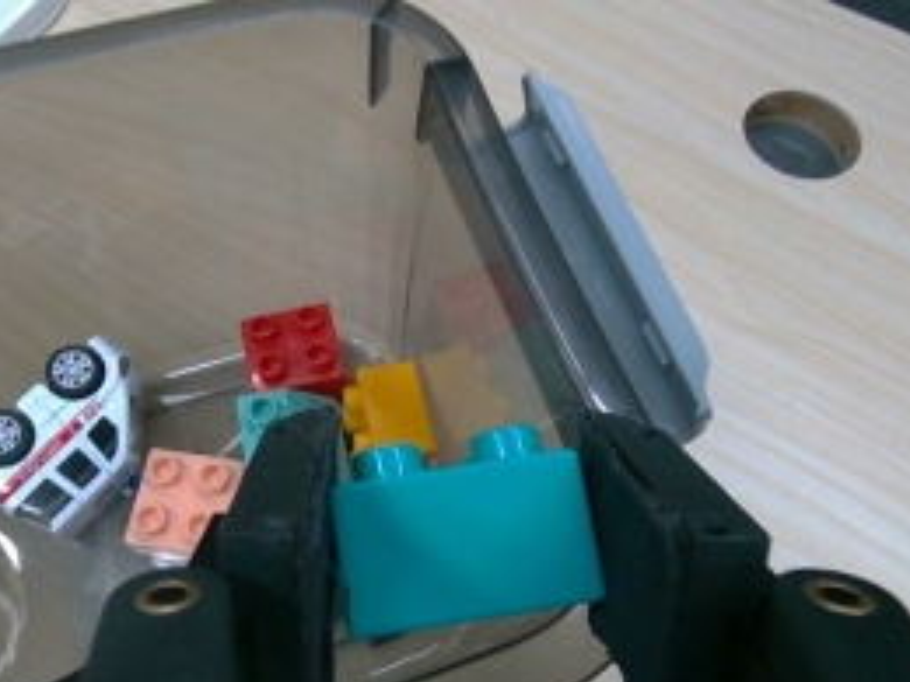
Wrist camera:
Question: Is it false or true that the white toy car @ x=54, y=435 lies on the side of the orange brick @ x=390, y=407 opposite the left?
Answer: false

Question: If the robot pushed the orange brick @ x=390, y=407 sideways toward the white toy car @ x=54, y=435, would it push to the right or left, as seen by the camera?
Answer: left

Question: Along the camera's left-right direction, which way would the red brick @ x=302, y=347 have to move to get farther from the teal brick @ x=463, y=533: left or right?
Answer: left

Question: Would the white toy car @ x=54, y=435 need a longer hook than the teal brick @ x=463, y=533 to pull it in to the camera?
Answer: yes

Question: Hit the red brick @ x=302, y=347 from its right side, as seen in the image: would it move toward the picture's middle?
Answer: no

